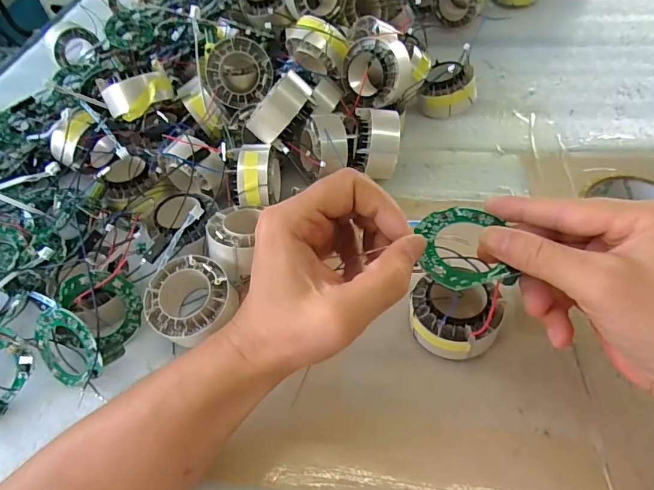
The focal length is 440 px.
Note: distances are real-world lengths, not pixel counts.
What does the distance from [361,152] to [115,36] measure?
40.4cm

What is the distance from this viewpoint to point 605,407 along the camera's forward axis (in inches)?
11.93

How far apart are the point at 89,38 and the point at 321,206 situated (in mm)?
579

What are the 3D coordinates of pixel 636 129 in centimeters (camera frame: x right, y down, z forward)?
(33.3, -12.4, 47.9)

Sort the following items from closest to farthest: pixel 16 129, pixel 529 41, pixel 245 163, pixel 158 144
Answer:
1. pixel 245 163
2. pixel 158 144
3. pixel 16 129
4. pixel 529 41

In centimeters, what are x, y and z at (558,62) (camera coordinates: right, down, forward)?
(29.9, -23.6, 57.6)

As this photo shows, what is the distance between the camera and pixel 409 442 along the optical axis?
0.298 meters

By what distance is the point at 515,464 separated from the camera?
0.285 meters

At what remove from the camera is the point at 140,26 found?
0.587 metres

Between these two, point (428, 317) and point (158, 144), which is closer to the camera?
point (428, 317)

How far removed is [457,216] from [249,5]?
410mm

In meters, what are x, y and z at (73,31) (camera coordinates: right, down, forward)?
(-0.345, -0.291, 0.597)

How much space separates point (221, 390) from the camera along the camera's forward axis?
23.3 cm

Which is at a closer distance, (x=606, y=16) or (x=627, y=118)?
(x=627, y=118)

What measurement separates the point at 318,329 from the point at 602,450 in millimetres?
220

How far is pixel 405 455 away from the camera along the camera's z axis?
29.3 cm

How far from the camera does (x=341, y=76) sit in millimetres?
455

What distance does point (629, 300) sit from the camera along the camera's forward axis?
210 mm

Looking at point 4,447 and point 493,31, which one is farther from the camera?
point 493,31

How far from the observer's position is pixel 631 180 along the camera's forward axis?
14.58 inches

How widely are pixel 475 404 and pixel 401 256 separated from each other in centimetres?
15.4

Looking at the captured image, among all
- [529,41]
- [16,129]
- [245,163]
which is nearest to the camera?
[245,163]

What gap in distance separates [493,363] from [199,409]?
8.36 inches
